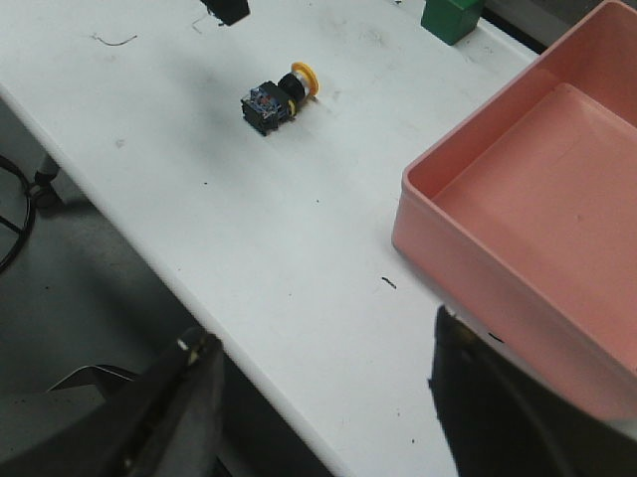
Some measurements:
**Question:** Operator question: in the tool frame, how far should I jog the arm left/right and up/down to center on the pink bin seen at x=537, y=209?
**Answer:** right by 0.206 metres, then down by 0.078 metres

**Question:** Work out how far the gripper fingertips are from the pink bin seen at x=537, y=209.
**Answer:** 0.413 metres

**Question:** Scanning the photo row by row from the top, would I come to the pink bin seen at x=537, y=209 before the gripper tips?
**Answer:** yes

